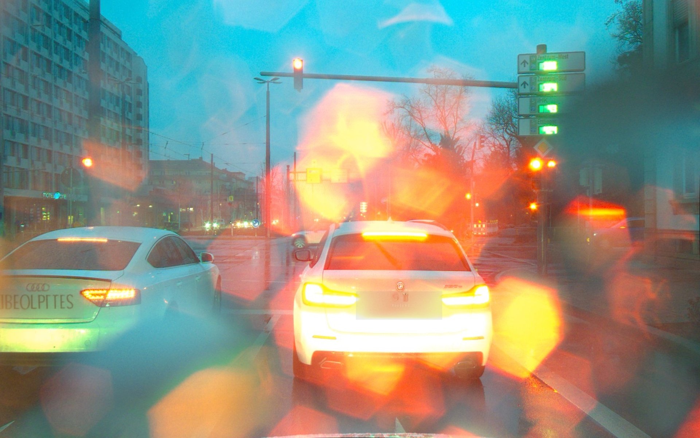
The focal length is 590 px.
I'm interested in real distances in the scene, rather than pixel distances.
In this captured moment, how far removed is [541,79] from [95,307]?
14.1 metres

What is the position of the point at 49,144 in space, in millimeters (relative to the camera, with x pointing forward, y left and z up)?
(76890, 39979, 8807)

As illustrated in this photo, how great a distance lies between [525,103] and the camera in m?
16.4

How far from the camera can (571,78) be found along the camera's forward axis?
16174 mm

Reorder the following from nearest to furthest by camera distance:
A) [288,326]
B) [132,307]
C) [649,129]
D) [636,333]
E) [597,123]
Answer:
[288,326] → [132,307] → [636,333] → [597,123] → [649,129]

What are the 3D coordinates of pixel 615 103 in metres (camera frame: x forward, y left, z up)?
(15.81, -6.97, 2.87)

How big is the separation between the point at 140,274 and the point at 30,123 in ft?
253

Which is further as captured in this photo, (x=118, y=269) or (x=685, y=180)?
(x=685, y=180)

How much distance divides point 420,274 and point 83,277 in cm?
290

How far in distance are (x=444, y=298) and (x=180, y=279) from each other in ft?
9.73

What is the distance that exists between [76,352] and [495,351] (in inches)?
137

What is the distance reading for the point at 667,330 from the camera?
309 inches

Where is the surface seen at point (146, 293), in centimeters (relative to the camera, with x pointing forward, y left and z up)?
(531, 189, -67)

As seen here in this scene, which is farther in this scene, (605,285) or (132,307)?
(605,285)

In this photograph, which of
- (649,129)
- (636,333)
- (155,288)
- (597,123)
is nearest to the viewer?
(155,288)

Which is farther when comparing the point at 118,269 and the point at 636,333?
the point at 636,333

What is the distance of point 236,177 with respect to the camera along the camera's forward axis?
159ft

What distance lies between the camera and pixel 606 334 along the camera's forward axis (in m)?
7.95

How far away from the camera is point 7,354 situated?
4.82m

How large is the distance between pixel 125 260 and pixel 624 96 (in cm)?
1433

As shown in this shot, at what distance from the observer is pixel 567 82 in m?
16.2

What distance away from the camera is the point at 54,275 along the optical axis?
505 centimetres

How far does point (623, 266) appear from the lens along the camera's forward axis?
15859 millimetres
